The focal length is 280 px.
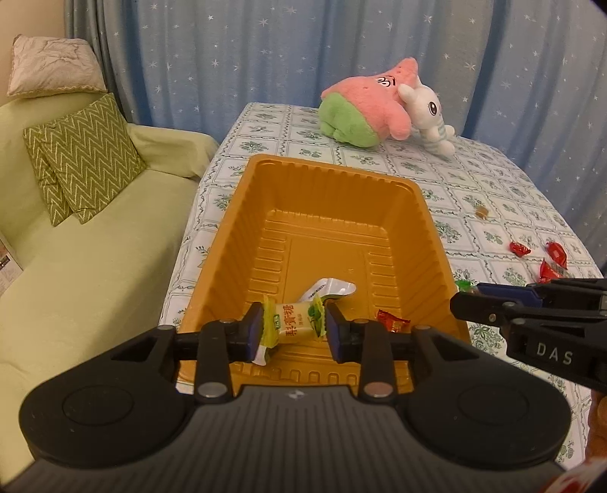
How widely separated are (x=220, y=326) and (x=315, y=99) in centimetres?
93.8

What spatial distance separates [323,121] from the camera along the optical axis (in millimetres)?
540

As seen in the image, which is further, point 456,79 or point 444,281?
point 456,79

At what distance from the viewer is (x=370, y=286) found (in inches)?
11.74

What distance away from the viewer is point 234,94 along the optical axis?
908 mm

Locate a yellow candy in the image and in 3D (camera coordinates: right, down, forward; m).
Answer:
[292, 317], at (-0.001, 0.041, 0.148)

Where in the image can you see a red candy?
(393, 322)

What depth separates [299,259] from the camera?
12.45 inches

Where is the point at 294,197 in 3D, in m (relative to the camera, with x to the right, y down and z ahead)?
(-0.001, -0.054, 0.358)

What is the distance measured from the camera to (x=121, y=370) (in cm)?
6.0

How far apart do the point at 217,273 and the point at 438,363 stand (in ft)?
0.581

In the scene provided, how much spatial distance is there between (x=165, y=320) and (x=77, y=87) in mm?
1069

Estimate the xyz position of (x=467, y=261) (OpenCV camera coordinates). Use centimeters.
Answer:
(24.0, 3.0, 34.1)

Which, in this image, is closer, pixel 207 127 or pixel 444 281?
pixel 444 281

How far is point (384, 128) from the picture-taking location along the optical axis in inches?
18.69

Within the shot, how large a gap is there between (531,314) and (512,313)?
0.012 meters

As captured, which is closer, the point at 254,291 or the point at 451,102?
the point at 254,291

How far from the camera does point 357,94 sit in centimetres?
46.8

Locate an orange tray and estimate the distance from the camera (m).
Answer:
[243,212], 0.276 m

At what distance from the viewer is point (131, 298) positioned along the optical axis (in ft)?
2.154
